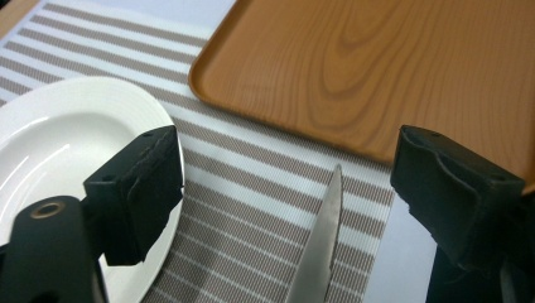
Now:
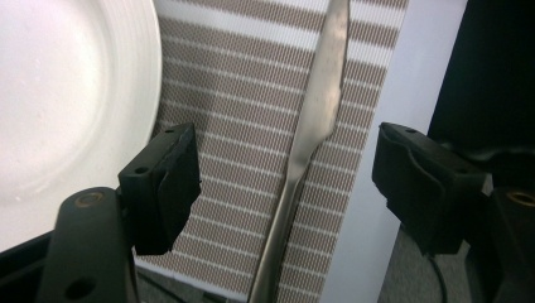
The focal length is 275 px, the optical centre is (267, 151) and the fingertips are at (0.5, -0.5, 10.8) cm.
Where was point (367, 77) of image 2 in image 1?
[356, 262]
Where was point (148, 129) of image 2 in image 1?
[144, 289]
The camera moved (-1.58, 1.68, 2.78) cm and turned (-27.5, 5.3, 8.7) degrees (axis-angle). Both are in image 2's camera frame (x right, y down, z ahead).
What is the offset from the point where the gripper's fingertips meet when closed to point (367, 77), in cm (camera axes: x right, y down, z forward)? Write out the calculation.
Match in image 1: (356, 262)
Lens distortion: small
Without the rotation = (356, 262) rotated by (27.5, -5.3, -8.7) degrees = (329, 112)
Disparity in x = 329 − 367 = -38 px
Pixels from centre = 329 − 267 = 62 px
Depth = (focal length × move right − pixels from centre × move ahead) / disparity = (275 × (-1.58) − 62 × 2.78) / (-38) = (-434.5 − 172.36) / (-38) = -606.86 / (-38) = 16.0 cm
Right of the camera = (x − centre x) × depth / focal length = (367 − 267) × 16.0 / 275 = 5.8 cm
Down from the camera = (y − centre y) × depth / focal length = (77 − 151) × 16.0 / 275 = -4.3 cm
From the fingertips = (right, down, depth) − fingertips = (5.8, -4.3, 16.0) − (0.5, -0.5, 10.8) = (5.3, -3.8, 5.2) cm
If I closed now, would that point be between the fingertips? no
